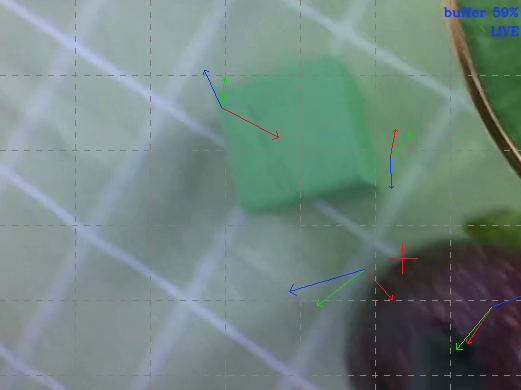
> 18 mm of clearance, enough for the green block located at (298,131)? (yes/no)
no
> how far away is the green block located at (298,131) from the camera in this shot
222 mm
